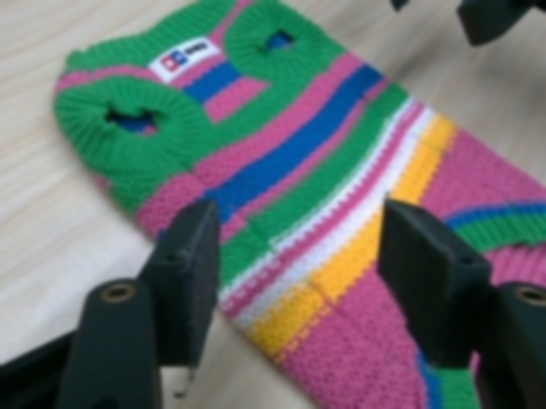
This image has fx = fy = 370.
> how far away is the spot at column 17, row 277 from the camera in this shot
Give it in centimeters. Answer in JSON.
{"estimate_cm": 13}
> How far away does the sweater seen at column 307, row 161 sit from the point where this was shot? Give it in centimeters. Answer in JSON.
{"estimate_cm": 17}
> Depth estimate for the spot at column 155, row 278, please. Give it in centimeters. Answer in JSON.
{"estimate_cm": 7}
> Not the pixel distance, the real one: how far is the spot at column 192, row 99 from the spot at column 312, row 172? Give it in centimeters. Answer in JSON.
{"estimate_cm": 7}
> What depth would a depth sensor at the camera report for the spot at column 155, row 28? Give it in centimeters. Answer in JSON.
{"estimate_cm": 20}
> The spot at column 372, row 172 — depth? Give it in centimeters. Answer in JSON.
{"estimate_cm": 18}
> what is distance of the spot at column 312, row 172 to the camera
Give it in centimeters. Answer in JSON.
{"estimate_cm": 17}
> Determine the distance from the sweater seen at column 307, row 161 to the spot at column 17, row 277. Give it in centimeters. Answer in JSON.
{"estimate_cm": 13}
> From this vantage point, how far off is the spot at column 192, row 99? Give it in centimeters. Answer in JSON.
{"estimate_cm": 18}
